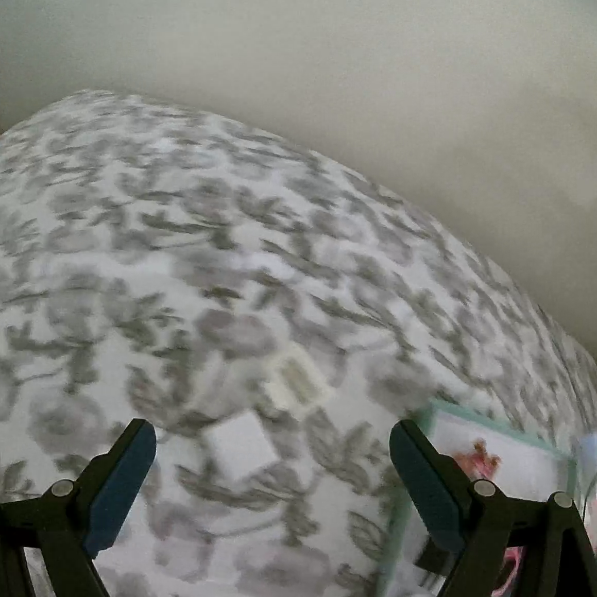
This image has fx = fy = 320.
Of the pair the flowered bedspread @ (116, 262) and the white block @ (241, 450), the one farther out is the flowered bedspread.
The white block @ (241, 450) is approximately 0.040m in width.
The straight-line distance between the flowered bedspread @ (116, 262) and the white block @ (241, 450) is 0.205m.
